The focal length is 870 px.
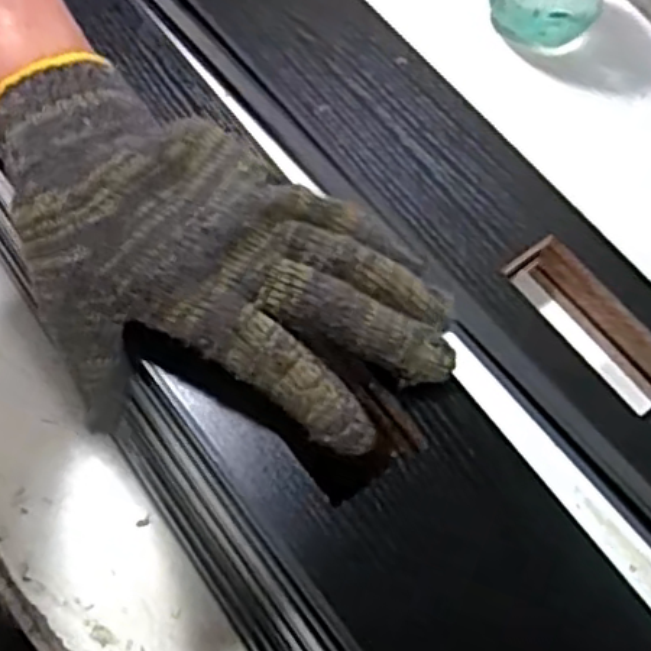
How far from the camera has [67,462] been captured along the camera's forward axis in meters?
0.517

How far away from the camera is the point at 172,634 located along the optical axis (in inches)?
18.64

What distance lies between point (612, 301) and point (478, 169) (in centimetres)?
12.0

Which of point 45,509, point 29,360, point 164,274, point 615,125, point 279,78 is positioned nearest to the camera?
point 164,274

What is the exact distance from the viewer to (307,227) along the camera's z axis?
344 mm

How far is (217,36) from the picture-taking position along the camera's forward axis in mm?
623

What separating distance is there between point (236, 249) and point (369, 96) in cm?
31.3

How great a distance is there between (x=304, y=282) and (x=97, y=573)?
25.4 cm

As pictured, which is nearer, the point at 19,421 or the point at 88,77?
the point at 88,77

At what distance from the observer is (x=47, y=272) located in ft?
1.058

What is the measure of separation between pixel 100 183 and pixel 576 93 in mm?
478

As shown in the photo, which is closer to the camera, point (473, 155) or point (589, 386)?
point (589, 386)

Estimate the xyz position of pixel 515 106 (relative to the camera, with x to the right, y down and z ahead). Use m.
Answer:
(0.142, -0.160, 0.689)

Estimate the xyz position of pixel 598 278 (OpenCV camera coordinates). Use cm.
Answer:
(16.8, -2.7, 55.4)

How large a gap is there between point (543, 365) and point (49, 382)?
0.999 feet

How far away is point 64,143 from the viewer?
31.7cm

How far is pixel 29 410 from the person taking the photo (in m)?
0.532

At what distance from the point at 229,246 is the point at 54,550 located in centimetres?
26.0

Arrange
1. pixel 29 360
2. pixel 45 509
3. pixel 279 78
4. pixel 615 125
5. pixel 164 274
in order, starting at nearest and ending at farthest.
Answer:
pixel 164 274, pixel 45 509, pixel 29 360, pixel 279 78, pixel 615 125

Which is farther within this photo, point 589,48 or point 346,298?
point 589,48

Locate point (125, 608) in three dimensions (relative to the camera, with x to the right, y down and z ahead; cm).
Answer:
(-11.5, 16.2, 47.7)

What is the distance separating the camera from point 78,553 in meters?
0.488

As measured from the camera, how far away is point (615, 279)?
54.9 centimetres
